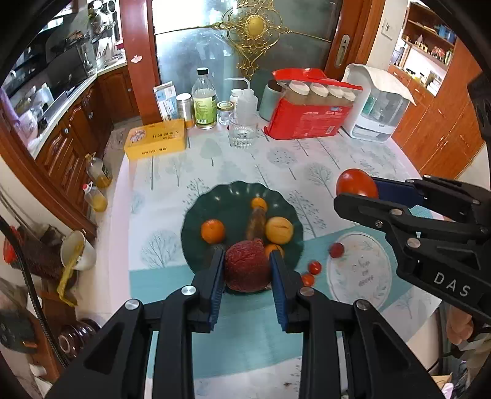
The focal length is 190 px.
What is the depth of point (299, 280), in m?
0.087
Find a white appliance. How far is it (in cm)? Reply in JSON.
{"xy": [377, 104], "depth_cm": 47.8}
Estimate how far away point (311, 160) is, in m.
0.519
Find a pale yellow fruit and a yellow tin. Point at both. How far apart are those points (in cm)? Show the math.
Pale yellow fruit: at (279, 230), depth ≈ 33.8 cm
Yellow tin: at (156, 140), depth ≈ 45.2 cm
Difference in the image plane ≈ 37.8 cm
Depth difference = 45.2 - 33.8 = 11.4 cm
Total distance = sqrt(difference in the image plane^2 + depth difference^2) = sqrt(37.8^2 + 11.4^2) = 39.5 cm
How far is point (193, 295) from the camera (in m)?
0.075
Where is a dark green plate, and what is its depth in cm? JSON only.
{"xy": [236, 193], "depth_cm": 41.5}
